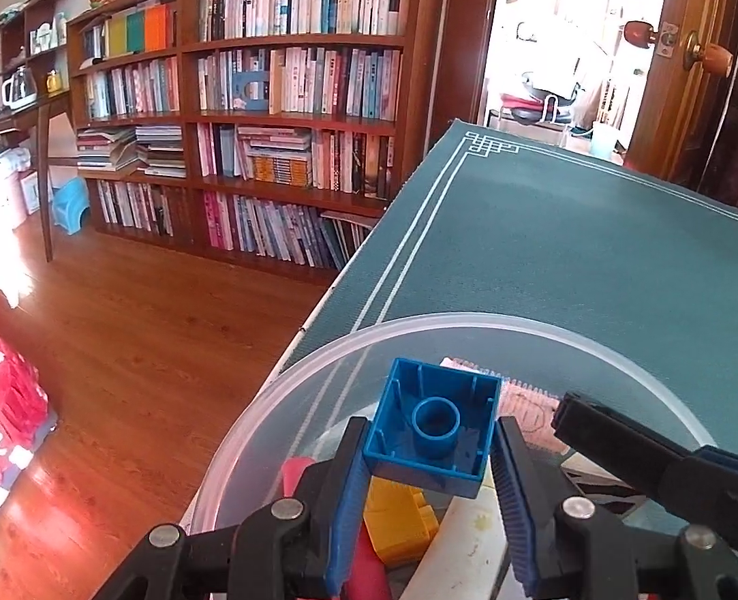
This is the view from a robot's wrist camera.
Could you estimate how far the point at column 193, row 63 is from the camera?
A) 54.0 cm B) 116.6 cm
B)
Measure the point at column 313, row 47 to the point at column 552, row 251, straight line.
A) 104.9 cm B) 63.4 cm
A)
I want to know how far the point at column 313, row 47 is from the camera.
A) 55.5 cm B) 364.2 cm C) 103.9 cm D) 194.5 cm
C)
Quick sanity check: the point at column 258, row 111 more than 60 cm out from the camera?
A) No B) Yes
B)
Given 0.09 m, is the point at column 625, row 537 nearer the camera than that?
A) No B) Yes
B)
